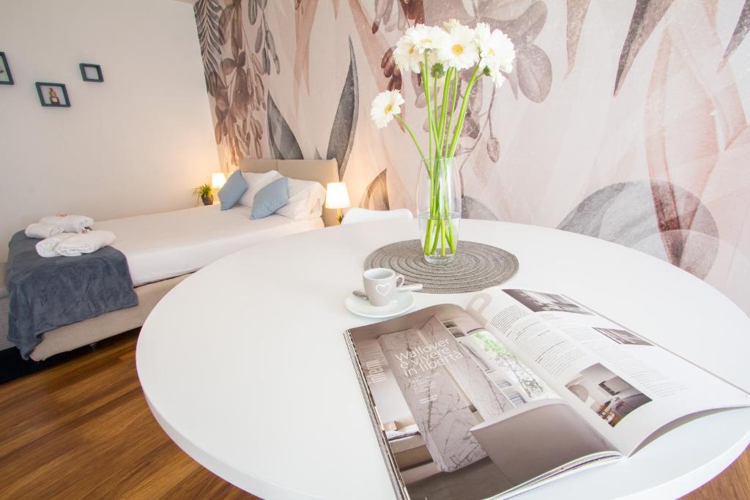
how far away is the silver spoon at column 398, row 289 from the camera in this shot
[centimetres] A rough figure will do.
82 cm.

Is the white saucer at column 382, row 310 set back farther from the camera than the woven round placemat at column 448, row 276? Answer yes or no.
No.

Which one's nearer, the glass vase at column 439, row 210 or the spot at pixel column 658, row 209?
The glass vase at column 439, row 210.

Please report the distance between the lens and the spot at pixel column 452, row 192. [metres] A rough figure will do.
0.94 m.

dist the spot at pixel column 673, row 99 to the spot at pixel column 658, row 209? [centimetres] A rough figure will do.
34 cm.

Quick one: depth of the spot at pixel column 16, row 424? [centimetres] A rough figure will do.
144 cm.

